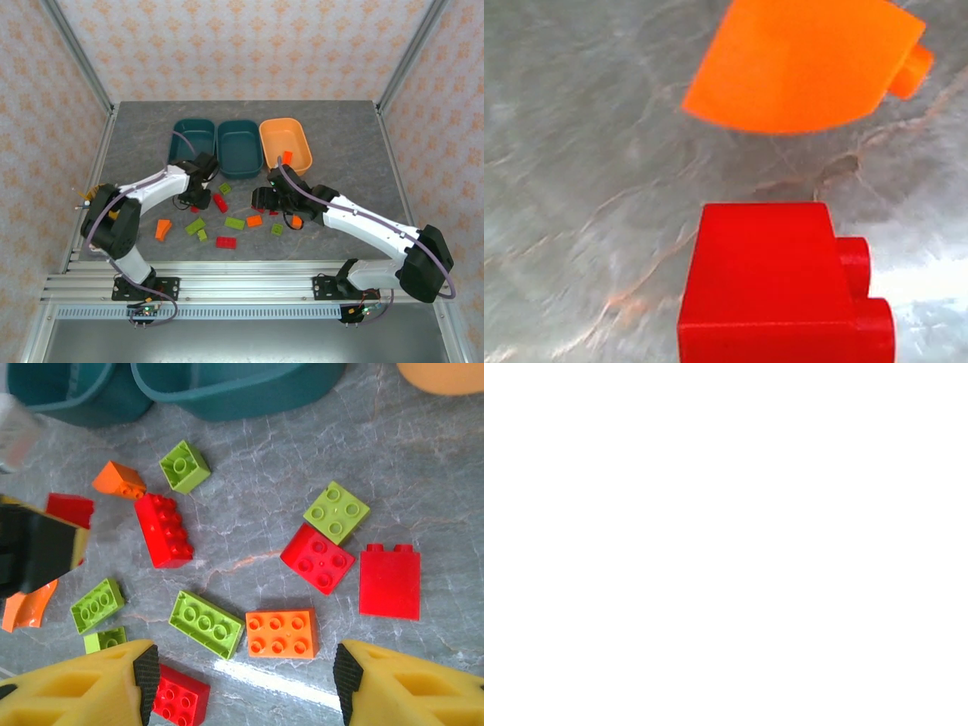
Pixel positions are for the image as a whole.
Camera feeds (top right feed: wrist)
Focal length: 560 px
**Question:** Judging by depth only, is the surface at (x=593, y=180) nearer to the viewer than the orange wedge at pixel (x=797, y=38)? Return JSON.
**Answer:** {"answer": false}

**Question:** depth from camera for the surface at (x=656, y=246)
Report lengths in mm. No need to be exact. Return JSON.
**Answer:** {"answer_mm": 140}

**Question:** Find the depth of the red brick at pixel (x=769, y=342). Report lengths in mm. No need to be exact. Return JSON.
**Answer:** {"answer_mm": 58}

